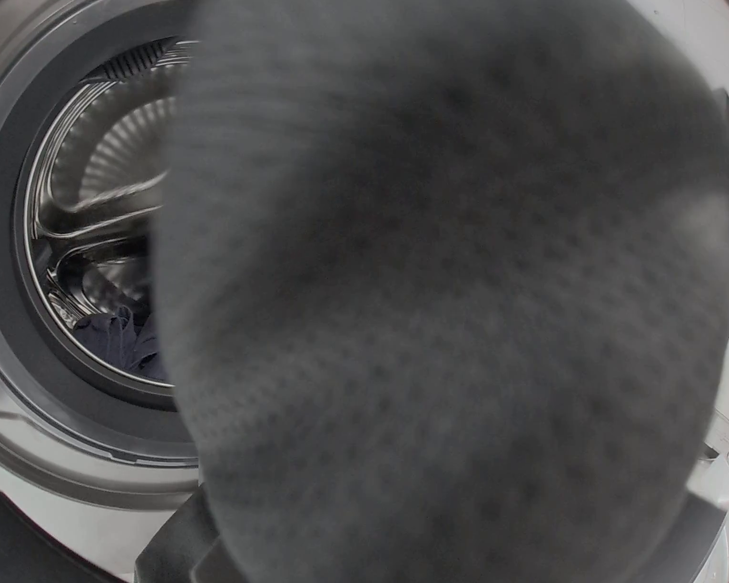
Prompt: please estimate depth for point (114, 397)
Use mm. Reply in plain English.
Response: Seen from the camera, point (114, 397) lies at a depth of 122 millimetres.

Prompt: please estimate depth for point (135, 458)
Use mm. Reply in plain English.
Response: Seen from the camera, point (135, 458) lies at a depth of 107 millimetres.

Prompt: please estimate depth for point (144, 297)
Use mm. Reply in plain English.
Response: Seen from the camera, point (144, 297) lies at a depth of 311 millimetres.

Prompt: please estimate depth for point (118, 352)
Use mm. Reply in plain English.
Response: Seen from the camera, point (118, 352) lies at a depth of 164 millimetres.

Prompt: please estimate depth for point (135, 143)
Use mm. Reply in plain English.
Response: Seen from the camera, point (135, 143) lies at a depth of 220 millimetres.

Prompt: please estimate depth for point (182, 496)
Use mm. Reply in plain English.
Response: Seen from the camera, point (182, 496) lies at a depth of 145 millimetres.

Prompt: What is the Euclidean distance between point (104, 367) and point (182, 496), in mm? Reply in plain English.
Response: Point (104, 367) and point (182, 496) are 137 millimetres apart.

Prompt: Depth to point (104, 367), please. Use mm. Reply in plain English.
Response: Looking through the camera, point (104, 367) is about 129 millimetres away.

